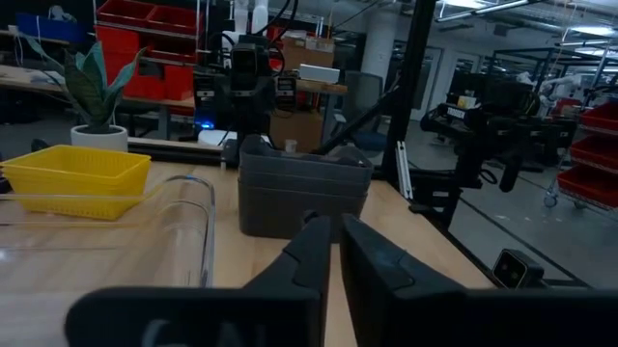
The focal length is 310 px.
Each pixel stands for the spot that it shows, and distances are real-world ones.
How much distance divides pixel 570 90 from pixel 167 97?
185.18 inches

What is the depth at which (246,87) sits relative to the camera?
565 millimetres

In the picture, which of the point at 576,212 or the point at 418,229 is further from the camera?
the point at 576,212

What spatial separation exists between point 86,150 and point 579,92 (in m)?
5.16

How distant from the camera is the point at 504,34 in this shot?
452.8cm

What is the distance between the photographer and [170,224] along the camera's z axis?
468 millimetres

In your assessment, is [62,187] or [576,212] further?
[576,212]

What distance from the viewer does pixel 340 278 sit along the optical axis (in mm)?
414

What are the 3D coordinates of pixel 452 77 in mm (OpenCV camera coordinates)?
(2137, -1508, 4716)

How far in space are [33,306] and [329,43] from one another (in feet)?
8.92

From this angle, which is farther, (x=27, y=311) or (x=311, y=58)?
(x=311, y=58)

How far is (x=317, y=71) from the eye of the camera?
2272 millimetres

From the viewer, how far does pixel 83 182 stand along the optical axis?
1.392 feet

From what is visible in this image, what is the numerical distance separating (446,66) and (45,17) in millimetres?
4969

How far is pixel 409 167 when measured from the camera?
0.84 meters

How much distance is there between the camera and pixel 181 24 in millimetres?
3208

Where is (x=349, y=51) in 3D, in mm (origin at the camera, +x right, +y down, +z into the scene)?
(556, -1857, 4616)
